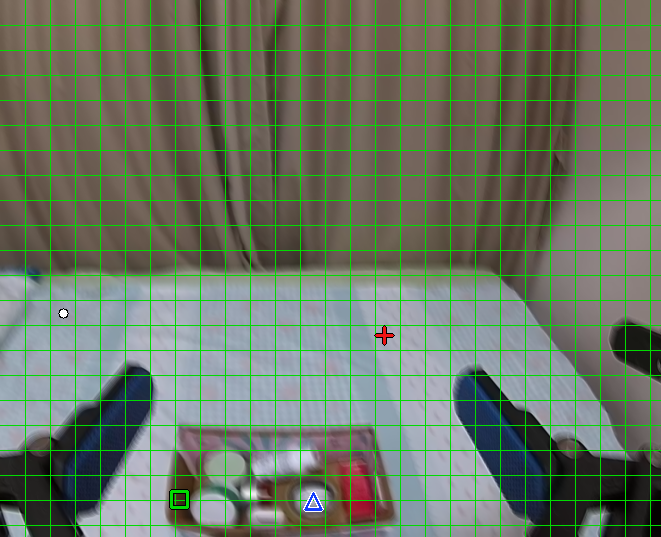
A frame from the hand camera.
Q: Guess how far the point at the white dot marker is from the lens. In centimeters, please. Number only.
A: 75.1
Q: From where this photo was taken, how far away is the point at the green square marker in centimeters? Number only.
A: 40.0
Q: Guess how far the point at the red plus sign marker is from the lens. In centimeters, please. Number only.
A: 80.9
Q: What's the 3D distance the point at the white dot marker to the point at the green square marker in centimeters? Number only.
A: 64.2
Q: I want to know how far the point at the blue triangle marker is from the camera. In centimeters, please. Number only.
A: 45.2
